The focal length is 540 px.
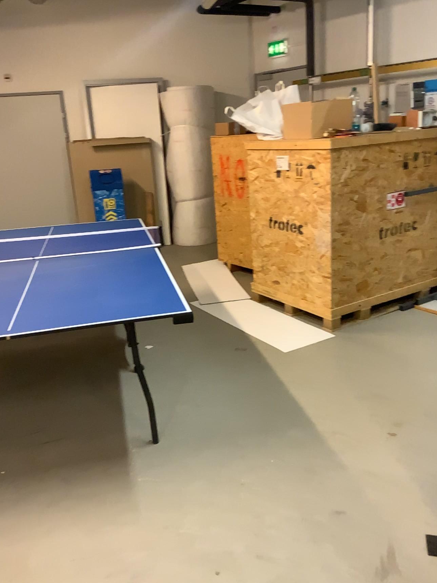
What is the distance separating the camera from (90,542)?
211cm

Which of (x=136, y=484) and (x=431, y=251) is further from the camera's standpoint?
(x=431, y=251)

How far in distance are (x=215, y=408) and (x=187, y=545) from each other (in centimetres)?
102

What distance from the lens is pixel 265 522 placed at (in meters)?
2.15

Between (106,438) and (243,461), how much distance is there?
0.74 meters

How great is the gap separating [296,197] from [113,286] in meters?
1.78

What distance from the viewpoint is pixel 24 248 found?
3605mm

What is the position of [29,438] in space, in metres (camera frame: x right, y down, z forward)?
(-0.98, 0.77, 2.86)

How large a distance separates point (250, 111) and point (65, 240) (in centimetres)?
180

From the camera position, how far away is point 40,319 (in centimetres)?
236

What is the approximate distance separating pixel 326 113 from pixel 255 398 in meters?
2.03

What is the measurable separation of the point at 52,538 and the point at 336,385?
175 cm

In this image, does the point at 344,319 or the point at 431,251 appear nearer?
the point at 344,319

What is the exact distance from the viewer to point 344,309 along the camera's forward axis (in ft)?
13.3

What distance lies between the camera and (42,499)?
7.76 ft

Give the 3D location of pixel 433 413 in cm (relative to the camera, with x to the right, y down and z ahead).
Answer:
(112, 63, 281)

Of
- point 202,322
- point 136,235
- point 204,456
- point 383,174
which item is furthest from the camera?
point 202,322

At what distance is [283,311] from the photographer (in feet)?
14.5

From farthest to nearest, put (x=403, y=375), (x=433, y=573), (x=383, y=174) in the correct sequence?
(x=383, y=174) → (x=403, y=375) → (x=433, y=573)

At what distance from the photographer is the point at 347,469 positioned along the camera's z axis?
2.42m

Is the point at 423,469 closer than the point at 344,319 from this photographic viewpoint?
Yes

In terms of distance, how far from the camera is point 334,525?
6.91 feet

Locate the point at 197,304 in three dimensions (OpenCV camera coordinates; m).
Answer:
(-0.18, 0.11, 4.72)
